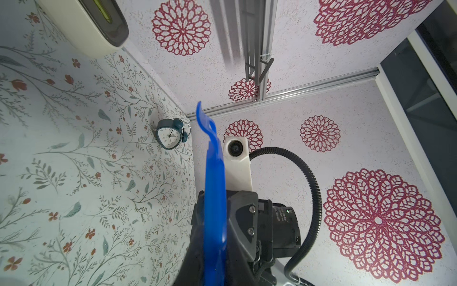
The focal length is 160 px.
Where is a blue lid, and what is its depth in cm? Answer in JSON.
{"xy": [215, 238], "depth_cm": 7.5}
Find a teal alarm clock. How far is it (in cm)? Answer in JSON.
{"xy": [170, 133], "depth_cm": 50.6}
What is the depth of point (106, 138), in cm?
32.7
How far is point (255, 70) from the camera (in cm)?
57.3
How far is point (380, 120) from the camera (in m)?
0.74
